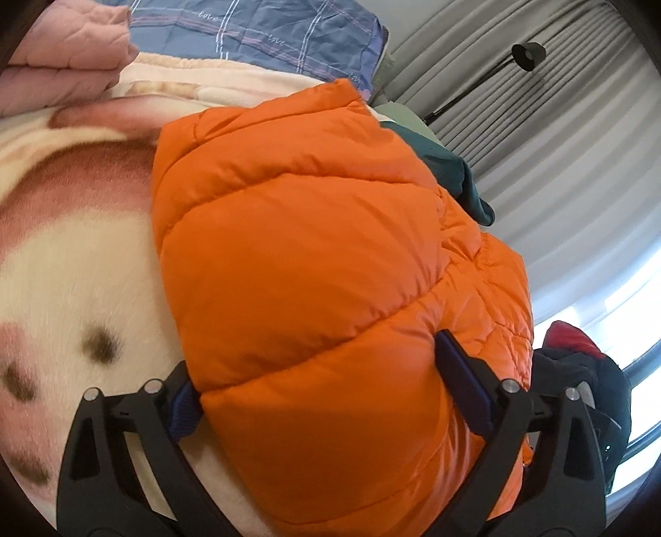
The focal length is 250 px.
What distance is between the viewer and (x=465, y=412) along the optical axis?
0.07m

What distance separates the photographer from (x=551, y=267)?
769 millimetres

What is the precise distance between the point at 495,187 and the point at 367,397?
3.907 feet

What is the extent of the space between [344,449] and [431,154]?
0.40 meters

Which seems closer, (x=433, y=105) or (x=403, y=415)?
(x=403, y=415)

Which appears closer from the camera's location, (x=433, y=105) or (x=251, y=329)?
(x=251, y=329)

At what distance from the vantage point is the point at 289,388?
73mm

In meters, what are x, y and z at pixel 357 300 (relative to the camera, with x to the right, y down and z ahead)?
(0.008, 0.012, 0.080)

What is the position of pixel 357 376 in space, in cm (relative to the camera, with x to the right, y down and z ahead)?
(0.8, 3.7, 7.6)

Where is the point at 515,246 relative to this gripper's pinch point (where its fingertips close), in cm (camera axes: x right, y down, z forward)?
(79.7, -10.5, 78.2)

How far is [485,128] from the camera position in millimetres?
901

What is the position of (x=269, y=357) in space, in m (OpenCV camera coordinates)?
(-0.020, 0.029, 0.074)

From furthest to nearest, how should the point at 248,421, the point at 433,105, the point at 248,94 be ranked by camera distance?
the point at 433,105, the point at 248,94, the point at 248,421

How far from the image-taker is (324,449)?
70 mm

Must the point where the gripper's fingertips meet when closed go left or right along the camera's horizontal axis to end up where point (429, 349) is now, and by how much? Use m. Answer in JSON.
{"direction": "right", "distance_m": 0.040}

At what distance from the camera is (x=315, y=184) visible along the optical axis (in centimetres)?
8.8

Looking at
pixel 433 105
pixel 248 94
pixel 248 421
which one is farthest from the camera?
pixel 433 105

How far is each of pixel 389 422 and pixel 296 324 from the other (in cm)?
4.8

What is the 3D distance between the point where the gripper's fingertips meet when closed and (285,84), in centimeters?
52.0

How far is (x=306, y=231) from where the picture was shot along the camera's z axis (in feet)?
0.27

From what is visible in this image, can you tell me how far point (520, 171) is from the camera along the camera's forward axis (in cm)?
85.0

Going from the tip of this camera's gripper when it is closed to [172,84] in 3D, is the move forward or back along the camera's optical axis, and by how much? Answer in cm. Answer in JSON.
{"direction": "forward", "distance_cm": 13.4}

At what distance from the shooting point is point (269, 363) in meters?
0.07

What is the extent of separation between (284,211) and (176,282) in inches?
1.92

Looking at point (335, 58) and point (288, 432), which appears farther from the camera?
point (335, 58)

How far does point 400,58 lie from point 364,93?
594 mm
